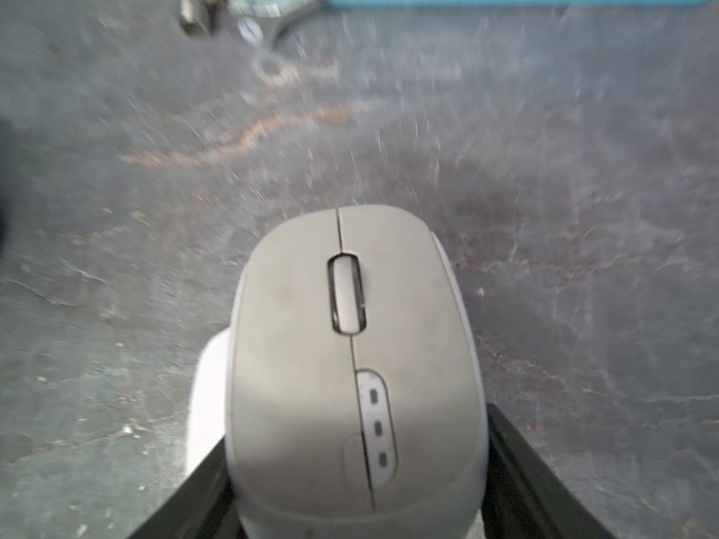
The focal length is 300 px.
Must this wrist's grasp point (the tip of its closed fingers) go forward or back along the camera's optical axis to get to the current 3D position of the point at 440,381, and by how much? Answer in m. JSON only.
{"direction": "back", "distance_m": 0.027}

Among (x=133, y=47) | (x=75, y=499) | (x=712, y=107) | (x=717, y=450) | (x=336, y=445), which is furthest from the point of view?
(x=133, y=47)

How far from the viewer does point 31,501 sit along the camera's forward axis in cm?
19.4

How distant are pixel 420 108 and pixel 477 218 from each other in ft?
0.25

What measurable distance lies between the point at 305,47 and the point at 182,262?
16.6 cm

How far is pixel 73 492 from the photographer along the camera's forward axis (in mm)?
190

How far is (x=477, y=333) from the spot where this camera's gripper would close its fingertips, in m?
0.09

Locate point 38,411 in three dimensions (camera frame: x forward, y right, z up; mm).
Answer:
(203, -206, -85)

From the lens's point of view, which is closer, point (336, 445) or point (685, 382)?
point (336, 445)

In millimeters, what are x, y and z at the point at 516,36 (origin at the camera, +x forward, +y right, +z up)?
(188, 102, 141)

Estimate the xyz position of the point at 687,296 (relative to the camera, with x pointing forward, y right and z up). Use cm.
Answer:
(14.7, 16.7, -1.3)

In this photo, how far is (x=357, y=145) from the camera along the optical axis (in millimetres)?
195

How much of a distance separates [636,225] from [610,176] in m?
0.03

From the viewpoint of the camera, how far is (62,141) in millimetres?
242

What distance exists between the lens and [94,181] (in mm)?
229

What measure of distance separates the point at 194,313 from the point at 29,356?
12.2cm

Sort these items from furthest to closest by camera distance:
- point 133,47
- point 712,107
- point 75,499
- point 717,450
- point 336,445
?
1. point 133,47
2. point 75,499
3. point 712,107
4. point 717,450
5. point 336,445

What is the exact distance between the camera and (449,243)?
0.17 m

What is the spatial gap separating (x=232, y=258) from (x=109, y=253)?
0.09 meters

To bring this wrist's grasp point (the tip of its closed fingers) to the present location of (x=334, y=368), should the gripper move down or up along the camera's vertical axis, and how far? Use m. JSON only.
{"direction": "up", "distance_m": 0.027}

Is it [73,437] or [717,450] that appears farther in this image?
[73,437]

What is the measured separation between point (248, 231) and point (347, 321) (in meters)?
0.15

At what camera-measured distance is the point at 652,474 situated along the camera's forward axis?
139mm

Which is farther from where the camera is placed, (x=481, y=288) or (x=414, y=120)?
(x=414, y=120)

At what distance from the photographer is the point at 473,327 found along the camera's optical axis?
0.16 metres

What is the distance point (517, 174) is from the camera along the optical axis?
0.569 ft

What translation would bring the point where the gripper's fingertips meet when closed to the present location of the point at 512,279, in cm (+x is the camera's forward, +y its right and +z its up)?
(6.8, 8.1, 4.3)
